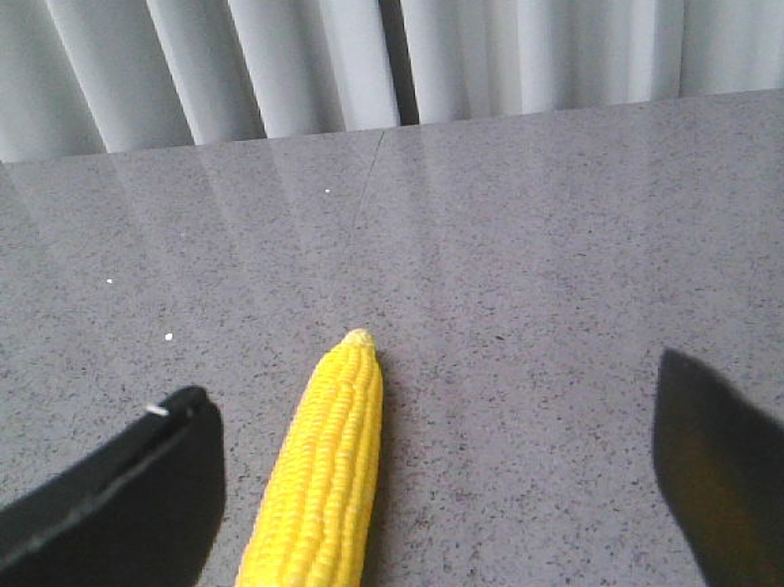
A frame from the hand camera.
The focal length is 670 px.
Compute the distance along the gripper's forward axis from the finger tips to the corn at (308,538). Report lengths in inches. 4.5in.
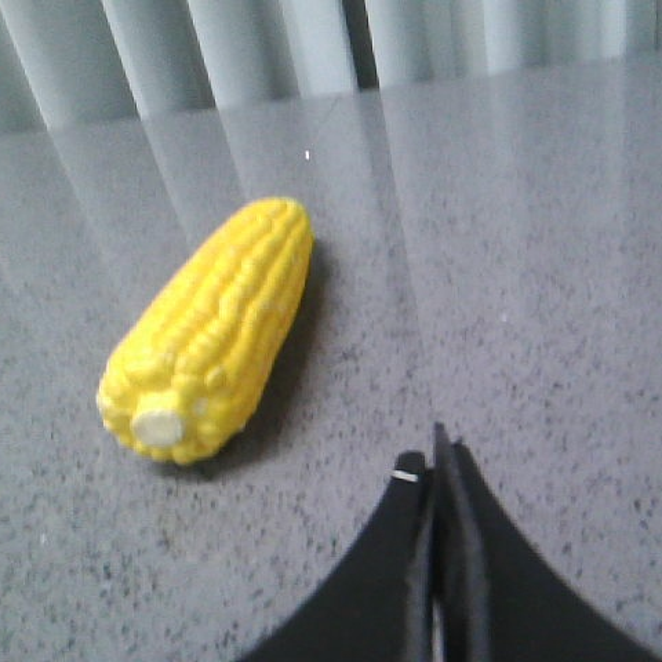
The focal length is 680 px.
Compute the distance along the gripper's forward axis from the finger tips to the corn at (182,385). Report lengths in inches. 3.5in.
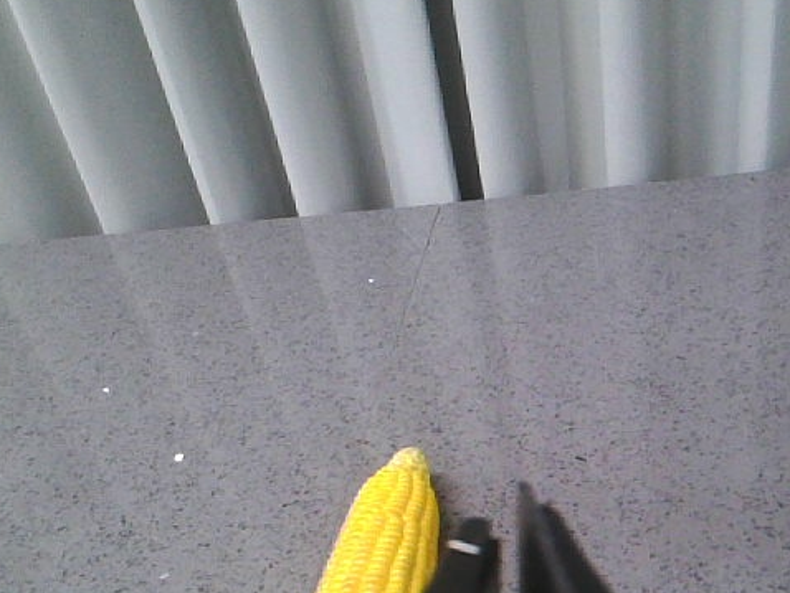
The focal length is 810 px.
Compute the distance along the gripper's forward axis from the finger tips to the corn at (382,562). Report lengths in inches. 6.9in.
